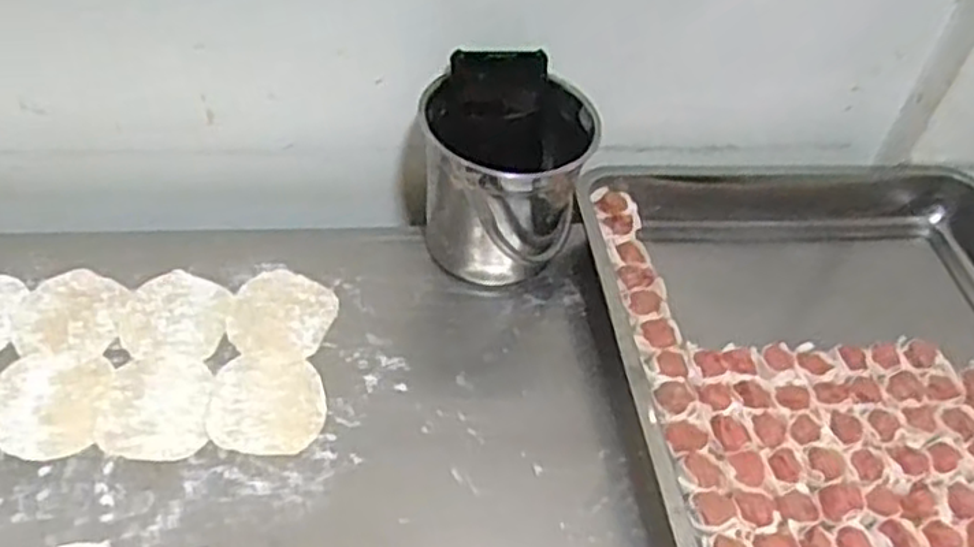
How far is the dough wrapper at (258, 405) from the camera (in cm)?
61.2
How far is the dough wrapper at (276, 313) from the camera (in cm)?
67.1
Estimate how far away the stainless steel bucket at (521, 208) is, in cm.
69.5
